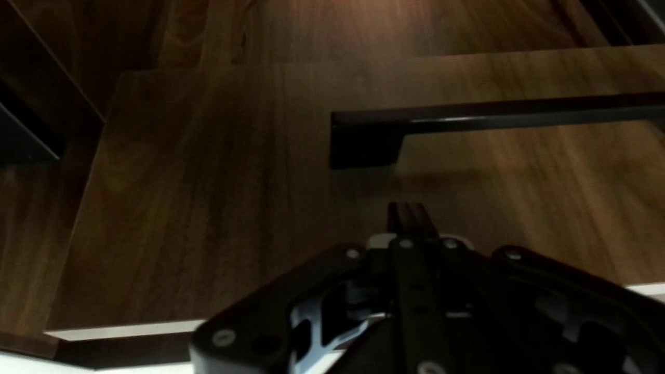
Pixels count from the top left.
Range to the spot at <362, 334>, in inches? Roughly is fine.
4 inches.

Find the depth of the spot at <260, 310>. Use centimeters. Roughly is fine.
9 centimeters.

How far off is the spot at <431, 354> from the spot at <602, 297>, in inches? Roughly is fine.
2 inches.

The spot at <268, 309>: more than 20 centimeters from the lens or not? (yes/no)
No.

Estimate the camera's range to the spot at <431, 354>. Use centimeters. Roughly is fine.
7 centimeters.

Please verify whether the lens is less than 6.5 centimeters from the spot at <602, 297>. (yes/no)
No.

